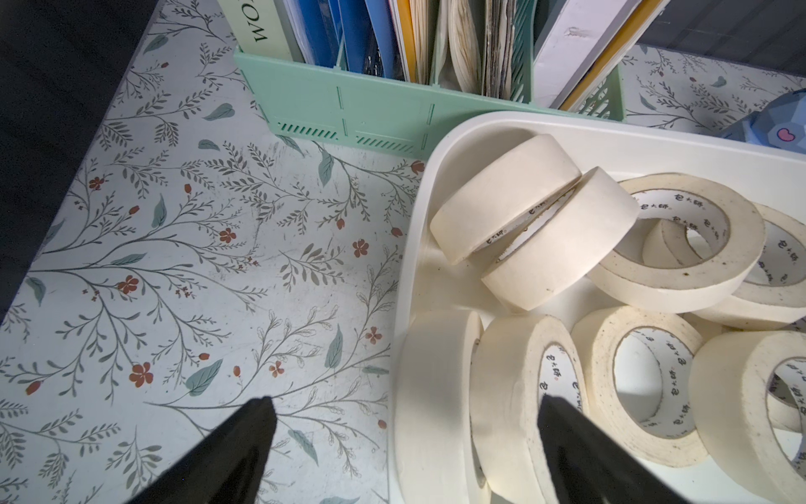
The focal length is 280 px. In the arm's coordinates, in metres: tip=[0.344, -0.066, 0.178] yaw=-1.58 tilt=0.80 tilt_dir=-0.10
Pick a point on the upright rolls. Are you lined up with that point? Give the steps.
Upright rolls: pixel (506, 393)
Spot straight below the gripper: (393, 389)
Offset right in the picture ≈ 0.067 m
Offset up in the picture ≈ -0.004 m
Picture right, in the arm's axes = (cos(yaw), sin(yaw)) = (cos(-1.58), sin(-1.58)) = (-0.009, -1.000)
Picture up, in the arm's axes = (-sin(yaw), cos(yaw)) = (1.000, -0.009)
Move = offset right × picture right + offset up × picture up = 0.067 × (-0.009, -1.000) + (-0.004) × (1.000, -0.009) = (-0.005, -0.067) m
Goal = tip + move = (0.344, -0.066) + (-0.005, -0.067) = (0.339, -0.133) m
Length of the move = √((-0.005)² + (-0.067)²) = 0.067 m
Lined up (within 0.02 m)? 0.067 ≥ 0.02, so no
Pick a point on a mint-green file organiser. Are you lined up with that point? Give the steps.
Mint-green file organiser: pixel (371, 114)
Spot straight below the gripper: (393, 389)
Offset right in the picture ≈ -0.018 m
Offset up in the picture ≈ 0.210 m
Picture right, in the arm's axes = (cos(yaw), sin(yaw)) = (cos(-1.58), sin(-1.58)) = (-0.009, -1.000)
Picture up, in the arm's axes = (-sin(yaw), cos(yaw)) = (1.000, -0.009)
Move = offset right × picture right + offset up × picture up = -0.018 × (-0.009, -1.000) + 0.210 × (1.000, -0.009) = (0.210, 0.016) m
Goal = tip + move = (0.344, -0.066) + (0.210, 0.016) = (0.554, -0.050) m
Length of the move = √(0.210² + 0.016²) = 0.211 m
Lined up (within 0.02 m)? 0.211 ≥ 0.02, so no
